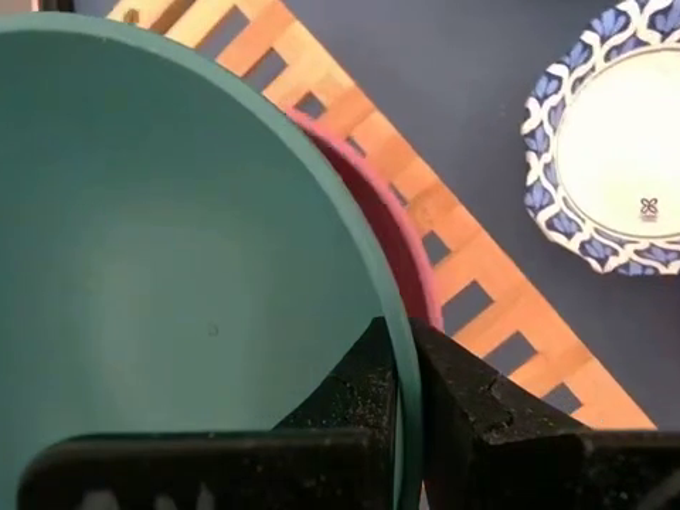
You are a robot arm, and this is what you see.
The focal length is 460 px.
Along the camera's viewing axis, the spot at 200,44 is 22.0 cm out.
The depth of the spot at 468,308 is 18.6 cm.
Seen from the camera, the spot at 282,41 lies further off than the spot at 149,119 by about 10.3 cm.
